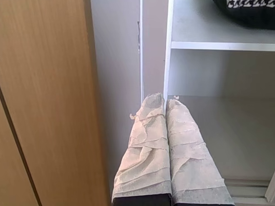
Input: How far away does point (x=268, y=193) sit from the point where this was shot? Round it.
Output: 0.80 meters
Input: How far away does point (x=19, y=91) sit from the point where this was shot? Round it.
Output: 0.41 meters
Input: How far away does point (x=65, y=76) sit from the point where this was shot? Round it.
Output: 0.40 meters
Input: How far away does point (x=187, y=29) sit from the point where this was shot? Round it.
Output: 0.70 meters
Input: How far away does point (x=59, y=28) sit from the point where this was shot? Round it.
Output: 0.36 meters
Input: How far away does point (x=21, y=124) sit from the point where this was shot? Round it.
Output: 0.45 meters
